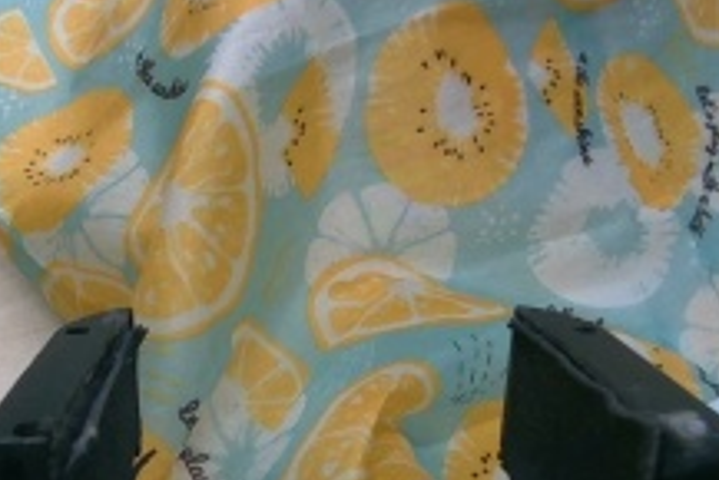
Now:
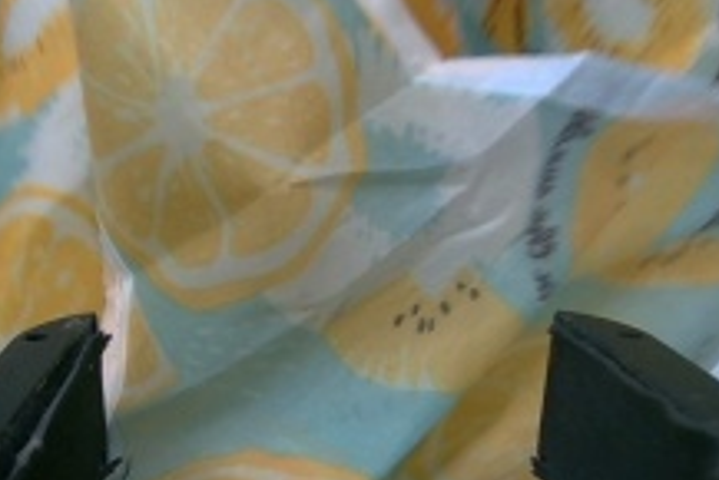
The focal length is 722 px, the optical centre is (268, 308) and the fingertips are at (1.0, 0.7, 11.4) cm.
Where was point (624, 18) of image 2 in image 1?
[645, 143]
